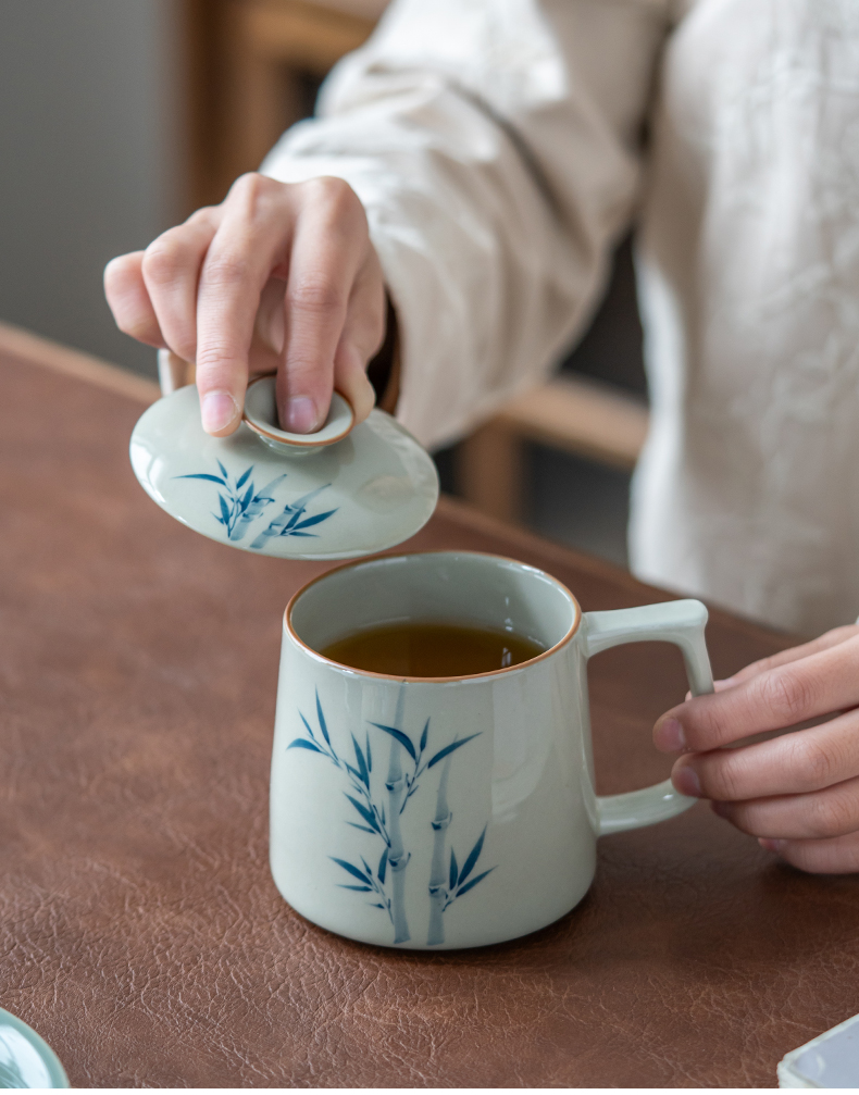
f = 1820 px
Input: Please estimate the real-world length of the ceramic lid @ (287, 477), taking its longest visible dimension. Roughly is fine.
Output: 9 cm.
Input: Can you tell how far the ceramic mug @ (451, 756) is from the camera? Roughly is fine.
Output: 49 cm.
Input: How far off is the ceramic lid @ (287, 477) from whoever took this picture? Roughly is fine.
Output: 51 cm.
